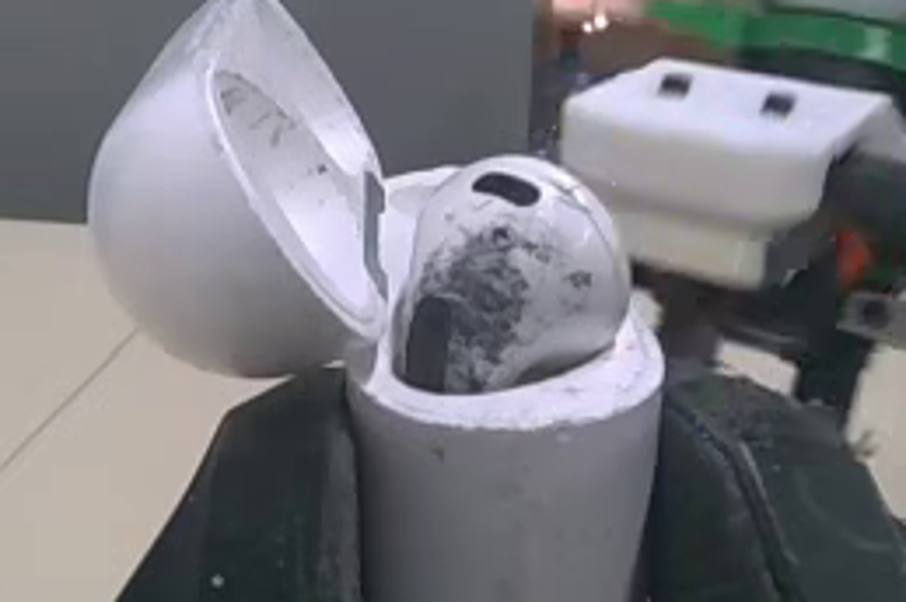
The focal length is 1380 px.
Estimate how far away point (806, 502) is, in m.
0.073
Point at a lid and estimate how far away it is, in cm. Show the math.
Position in the image: (236, 173)
Opposite edges: (153, 67), (327, 358)
Span in pixels = sqrt((327 - 153)^2 + (358 - 67)^2) = 339 px
True span: about 2.2 cm
Distance = focal length * true span / span in pixels = 1380 * 2.2 / 339 = 9.0 cm
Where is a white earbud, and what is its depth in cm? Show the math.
Position in the image: (515, 295)
Opposite edges: (411, 276), (627, 276)
Span in pixels = 627 - 411 = 216 px
True span: about 1.3 cm
Distance = focal length * true span / span in pixels = 1380 * 1.3 / 216 = 8.3 cm
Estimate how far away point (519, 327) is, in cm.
8.3
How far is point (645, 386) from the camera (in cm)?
8.1
